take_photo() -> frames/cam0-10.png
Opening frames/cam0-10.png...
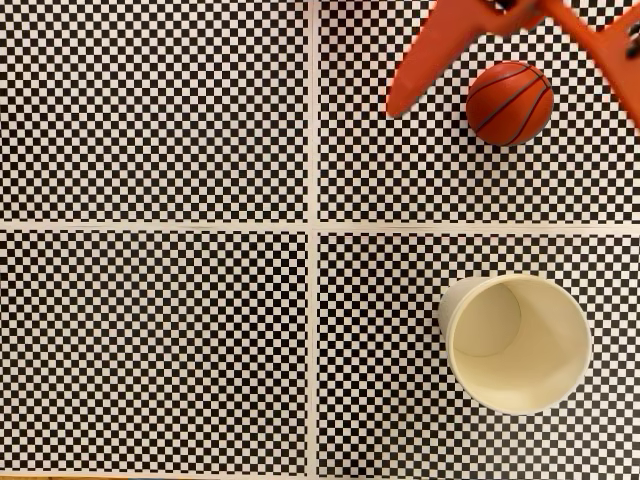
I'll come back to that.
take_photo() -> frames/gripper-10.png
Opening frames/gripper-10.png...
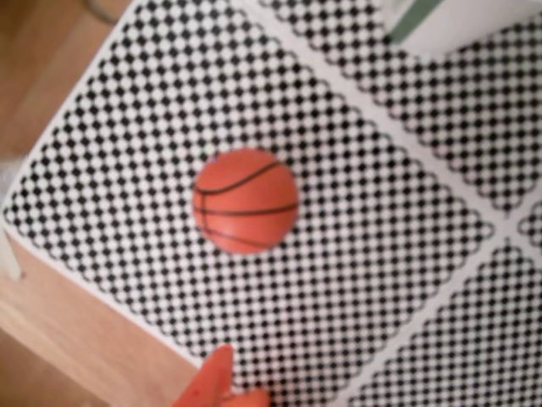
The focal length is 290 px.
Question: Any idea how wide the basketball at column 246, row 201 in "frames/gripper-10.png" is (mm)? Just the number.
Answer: 56

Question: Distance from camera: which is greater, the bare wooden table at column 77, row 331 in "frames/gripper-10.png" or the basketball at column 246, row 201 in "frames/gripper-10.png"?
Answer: bare wooden table

